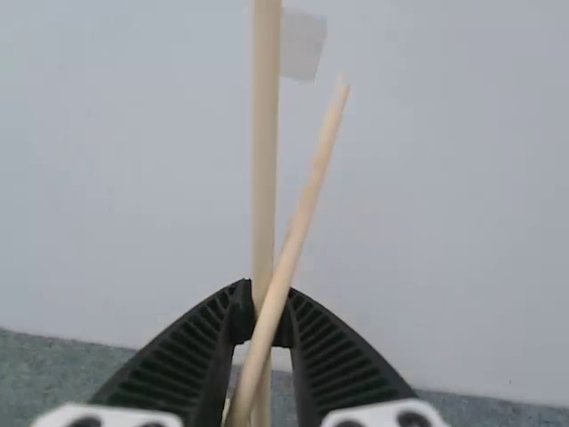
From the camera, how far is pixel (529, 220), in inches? 16.5 inches.
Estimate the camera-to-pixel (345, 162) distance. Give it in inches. 15.3 inches.
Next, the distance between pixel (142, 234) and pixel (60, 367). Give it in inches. 6.2 inches.
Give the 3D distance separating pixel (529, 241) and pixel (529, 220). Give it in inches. 1.0 inches.
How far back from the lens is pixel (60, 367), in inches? 16.0 inches.
